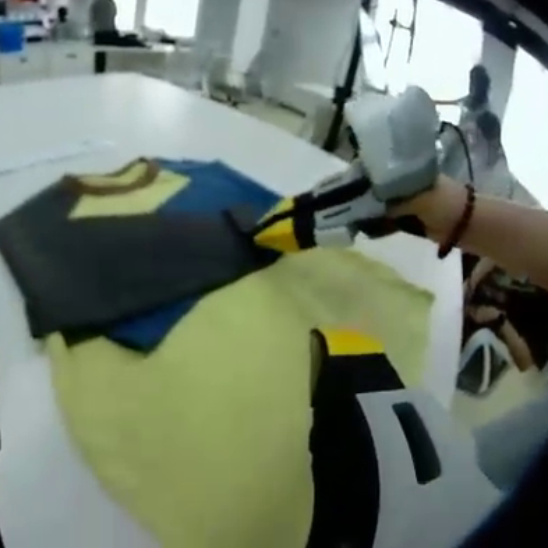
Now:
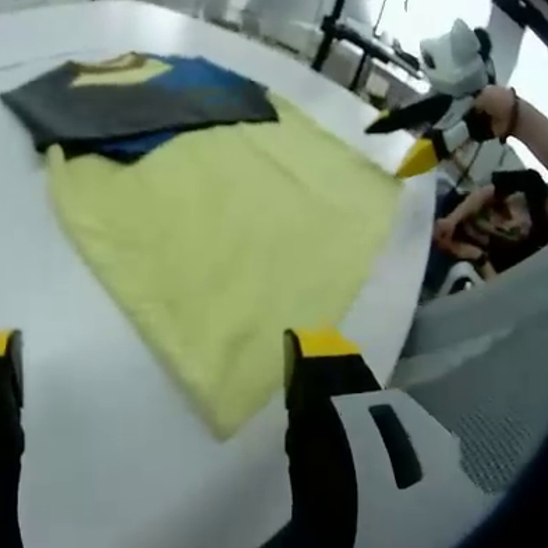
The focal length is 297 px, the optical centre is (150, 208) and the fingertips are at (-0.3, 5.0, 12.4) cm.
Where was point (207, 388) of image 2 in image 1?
out of view
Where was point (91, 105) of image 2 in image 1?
[95, 257]
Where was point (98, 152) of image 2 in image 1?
[106, 336]
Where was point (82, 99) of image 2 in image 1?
[85, 246]
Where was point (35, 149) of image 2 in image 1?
[30, 326]
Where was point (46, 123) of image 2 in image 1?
[43, 288]
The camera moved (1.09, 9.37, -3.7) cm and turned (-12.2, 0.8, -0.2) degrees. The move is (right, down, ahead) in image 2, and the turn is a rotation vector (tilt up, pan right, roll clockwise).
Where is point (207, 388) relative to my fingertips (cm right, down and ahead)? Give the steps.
Same point in image 1: out of view, so can't triangulate
Depth by eye: about 12.7 cm
Right of the camera: about 2.9 cm
Down from the camera: about 9.0 cm
From the fingertips = (right, down, depth) - fingertips = (2.9, 9.0, 12.7) - (-0.3, 5.0, 12.4) = (3.2, 4.0, 0.3) cm
Is that point where the fingertips would close? no
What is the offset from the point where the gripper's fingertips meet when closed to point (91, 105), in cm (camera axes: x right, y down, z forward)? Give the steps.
Same point in image 1: (95, 257)
Lens distortion: too large to triangulate
Depth by eye: about 29.2 cm
Right of the camera: about -6.2 cm
Down from the camera: about -10.8 cm
From the fingertips = (right, down, depth) - fingertips = (-6.2, -10.8, 29.2) - (-0.3, 5.0, 12.4) = (-5.9, -15.8, 16.8) cm
Is that point where the fingertips would close? no
